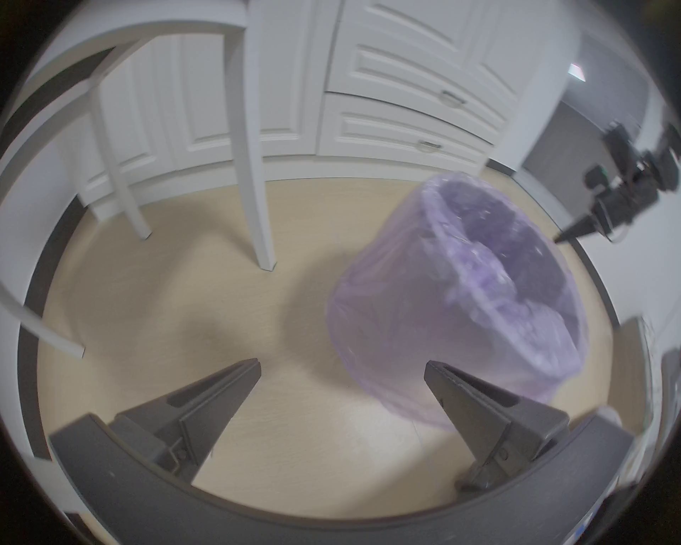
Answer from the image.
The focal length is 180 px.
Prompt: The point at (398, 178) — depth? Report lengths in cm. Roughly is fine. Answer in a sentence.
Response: Relative to the camera, the point at (398, 178) sits at a depth of 65 cm.

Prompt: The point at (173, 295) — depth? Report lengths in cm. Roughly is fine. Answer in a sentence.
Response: Relative to the camera, the point at (173, 295) sits at a depth of 28 cm.

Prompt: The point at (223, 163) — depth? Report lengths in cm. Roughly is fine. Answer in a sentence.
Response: Relative to the camera, the point at (223, 163) sits at a depth of 41 cm.

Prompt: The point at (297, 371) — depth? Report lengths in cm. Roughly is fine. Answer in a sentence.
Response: Relative to the camera, the point at (297, 371) sits at a depth of 26 cm.

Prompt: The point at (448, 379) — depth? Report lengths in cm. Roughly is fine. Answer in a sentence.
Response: Relative to the camera, the point at (448, 379) sits at a depth of 7 cm.

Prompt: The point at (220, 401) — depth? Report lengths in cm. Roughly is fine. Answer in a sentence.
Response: Relative to the camera, the point at (220, 401) sits at a depth of 6 cm.

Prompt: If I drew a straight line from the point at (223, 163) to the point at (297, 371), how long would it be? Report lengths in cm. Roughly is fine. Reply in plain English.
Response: Straight-line distance, the point at (223, 163) to the point at (297, 371): 55 cm.

